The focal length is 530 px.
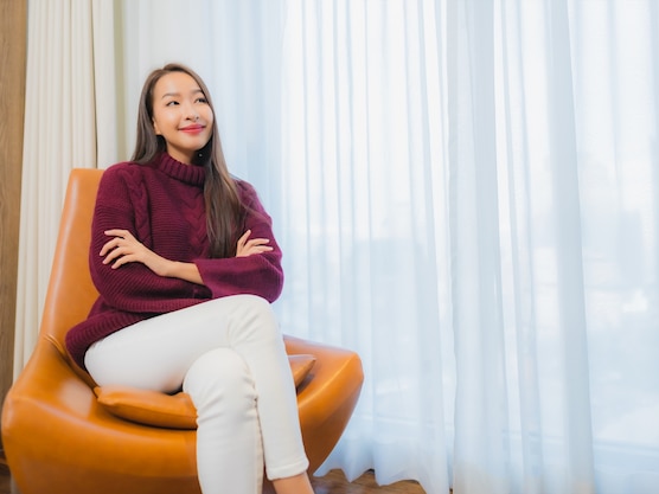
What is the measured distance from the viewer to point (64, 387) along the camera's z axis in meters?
1.16

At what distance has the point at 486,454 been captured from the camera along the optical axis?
141cm

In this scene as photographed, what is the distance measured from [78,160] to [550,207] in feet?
5.47

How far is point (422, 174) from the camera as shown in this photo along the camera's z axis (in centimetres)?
158

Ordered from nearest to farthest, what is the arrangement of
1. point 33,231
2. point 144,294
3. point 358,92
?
point 144,294 → point 358,92 → point 33,231

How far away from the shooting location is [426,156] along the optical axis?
1.54 metres

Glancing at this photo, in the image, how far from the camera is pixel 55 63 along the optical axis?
2.05 metres

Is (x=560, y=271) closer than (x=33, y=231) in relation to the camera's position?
Yes

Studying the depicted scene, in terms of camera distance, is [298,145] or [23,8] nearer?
[298,145]

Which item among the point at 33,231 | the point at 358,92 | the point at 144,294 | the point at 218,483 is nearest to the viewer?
the point at 218,483

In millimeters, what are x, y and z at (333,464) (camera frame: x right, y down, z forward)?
(13, 710, 1740)

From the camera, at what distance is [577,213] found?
4.38 feet

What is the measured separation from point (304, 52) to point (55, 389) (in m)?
1.22

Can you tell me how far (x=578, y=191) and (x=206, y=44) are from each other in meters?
1.33

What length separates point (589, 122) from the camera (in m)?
1.37

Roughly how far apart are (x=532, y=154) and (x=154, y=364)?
1.08m

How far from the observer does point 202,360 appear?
112cm

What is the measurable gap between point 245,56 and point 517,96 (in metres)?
0.92

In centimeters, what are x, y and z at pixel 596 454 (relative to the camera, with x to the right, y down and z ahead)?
(68, 53, 137)

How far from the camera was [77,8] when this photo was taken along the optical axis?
202 centimetres

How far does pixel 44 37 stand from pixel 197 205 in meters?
1.15

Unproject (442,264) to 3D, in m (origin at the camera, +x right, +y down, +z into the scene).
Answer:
(0.33, 0.05, 1.57)

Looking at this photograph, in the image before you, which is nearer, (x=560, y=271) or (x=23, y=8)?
(x=560, y=271)
